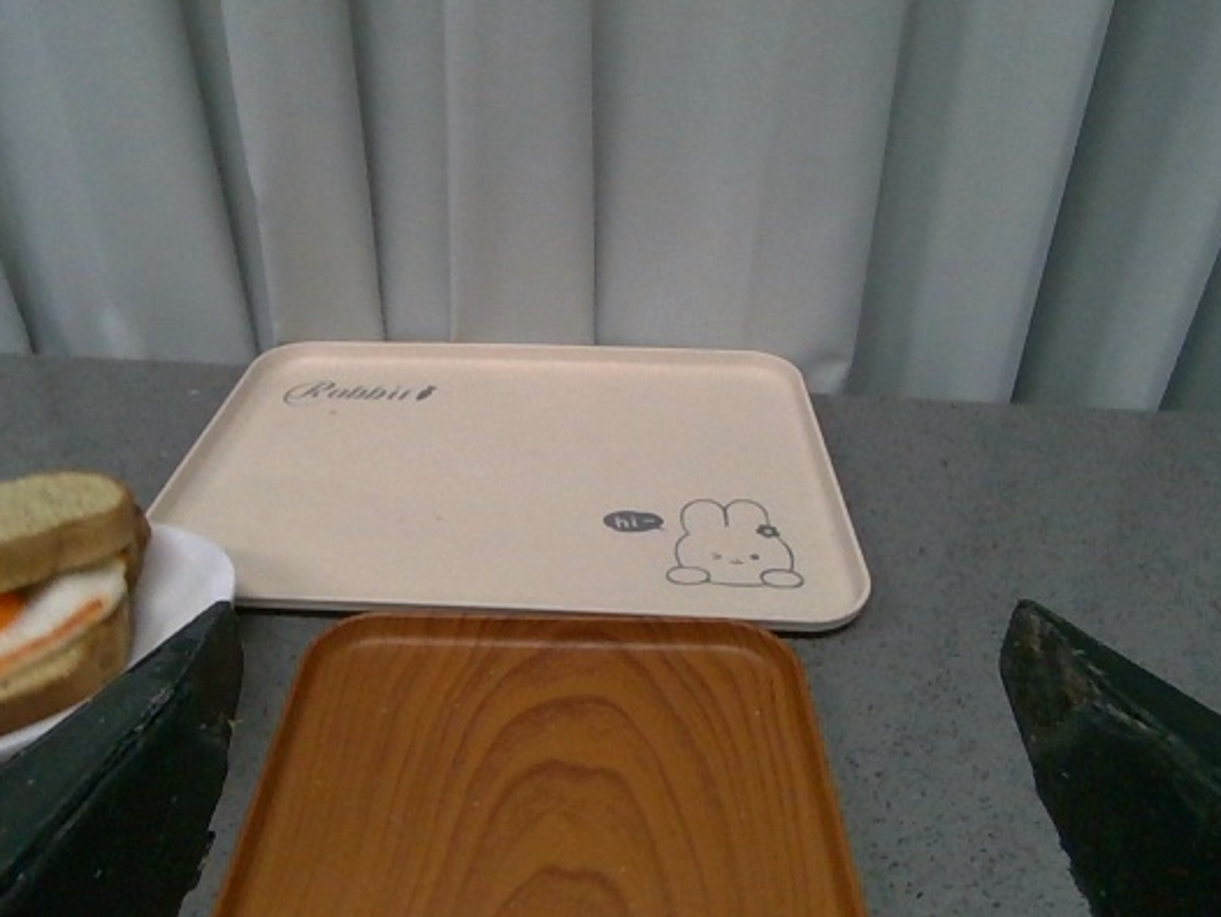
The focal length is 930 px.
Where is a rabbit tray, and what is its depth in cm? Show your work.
Location: (502, 479)
Edges: (179, 466), (840, 494)
Span in the image = √((840 - 179)² + (494 - 466)²) = 662 px
Actual span ≈ 38.2 cm
Distance = focal length × actual span / span in the image = 930 × 38.2 / 662 = 53.7 cm
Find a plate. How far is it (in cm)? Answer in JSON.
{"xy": [198, 567], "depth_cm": 42.3}
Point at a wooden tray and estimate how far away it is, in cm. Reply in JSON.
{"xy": [528, 802], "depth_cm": 35.7}
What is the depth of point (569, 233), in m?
0.600
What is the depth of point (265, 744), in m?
0.387
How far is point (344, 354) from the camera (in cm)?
66.0
